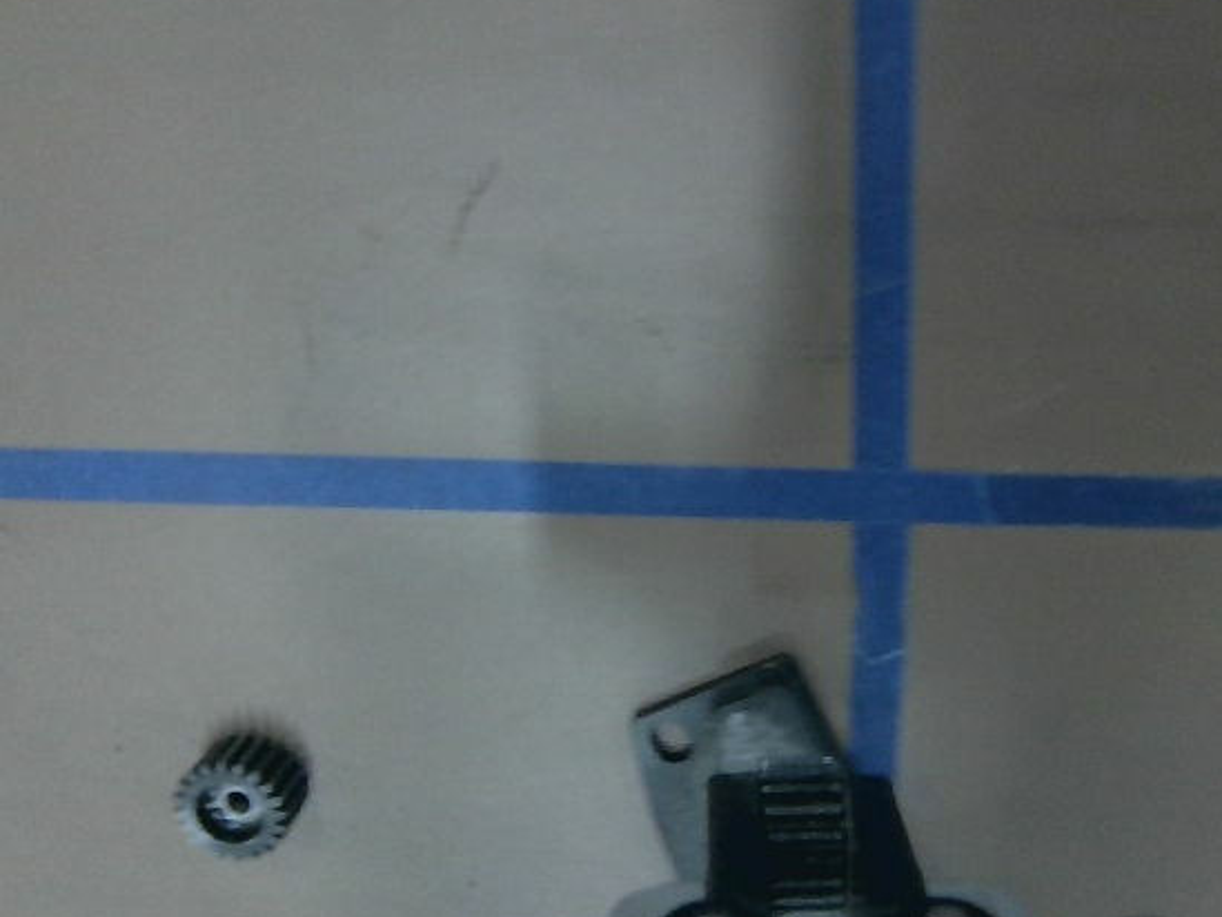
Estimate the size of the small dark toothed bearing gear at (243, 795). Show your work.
Actual size ≈ 2.1 cm
Edges: (203, 759), (285, 834)
Apparent size = √((285 - 203)² + (834 - 759)²) = 111 px
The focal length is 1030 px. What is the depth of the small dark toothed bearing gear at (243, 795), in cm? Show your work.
Distance from the camera = focal length × actual size / apparent size = 1030 × 2.1 / 111 = 19.5 cm
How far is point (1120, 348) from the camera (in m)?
0.180
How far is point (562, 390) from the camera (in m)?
0.183
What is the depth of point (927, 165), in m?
0.172
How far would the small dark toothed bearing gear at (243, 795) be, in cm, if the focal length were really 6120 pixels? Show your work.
Distance from the camera = focal length × actual size / apparent size = 6120 × 2.1 / 111 = 115.8 cm
